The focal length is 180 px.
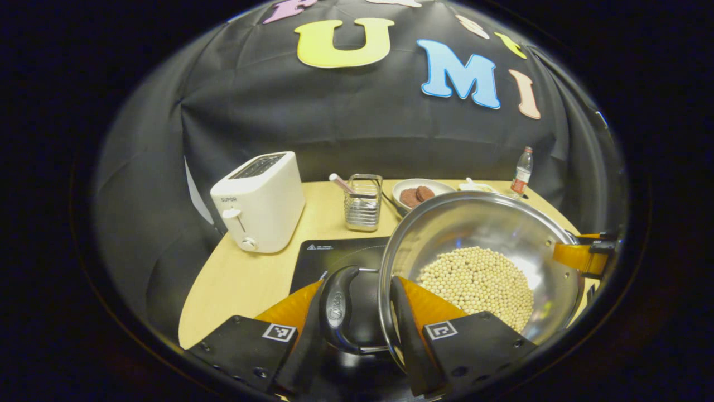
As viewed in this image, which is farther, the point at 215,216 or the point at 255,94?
the point at 215,216

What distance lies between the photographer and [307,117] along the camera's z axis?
0.500 m

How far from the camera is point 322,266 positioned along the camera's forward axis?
261 mm

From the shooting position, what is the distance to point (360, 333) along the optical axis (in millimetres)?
161

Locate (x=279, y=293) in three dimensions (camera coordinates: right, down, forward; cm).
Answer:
(-13.8, 18.1, 26.1)

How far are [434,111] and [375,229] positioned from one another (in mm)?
494

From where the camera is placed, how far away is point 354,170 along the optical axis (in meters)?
0.619

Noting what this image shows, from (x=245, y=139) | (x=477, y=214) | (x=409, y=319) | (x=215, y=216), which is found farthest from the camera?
(x=215, y=216)

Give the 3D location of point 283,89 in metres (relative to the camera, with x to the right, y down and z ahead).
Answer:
(-0.238, -0.425, 0.427)

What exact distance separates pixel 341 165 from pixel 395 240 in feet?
1.613

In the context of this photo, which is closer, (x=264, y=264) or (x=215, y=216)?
(x=264, y=264)

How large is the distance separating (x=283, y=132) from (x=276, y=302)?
1.815ft

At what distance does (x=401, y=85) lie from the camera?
1.473 ft

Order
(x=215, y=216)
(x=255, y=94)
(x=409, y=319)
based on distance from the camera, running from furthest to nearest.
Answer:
(x=215, y=216) → (x=255, y=94) → (x=409, y=319)

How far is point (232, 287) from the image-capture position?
0.255 meters

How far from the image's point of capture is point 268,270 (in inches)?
12.08

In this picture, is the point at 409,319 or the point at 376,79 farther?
the point at 376,79

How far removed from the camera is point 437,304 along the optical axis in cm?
9.0

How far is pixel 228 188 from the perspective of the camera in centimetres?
25.5

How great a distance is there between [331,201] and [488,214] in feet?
1.371

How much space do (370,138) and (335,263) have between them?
0.463 m

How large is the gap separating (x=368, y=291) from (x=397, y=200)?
1.023 feet

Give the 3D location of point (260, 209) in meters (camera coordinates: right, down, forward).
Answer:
(-0.169, 0.009, 0.281)
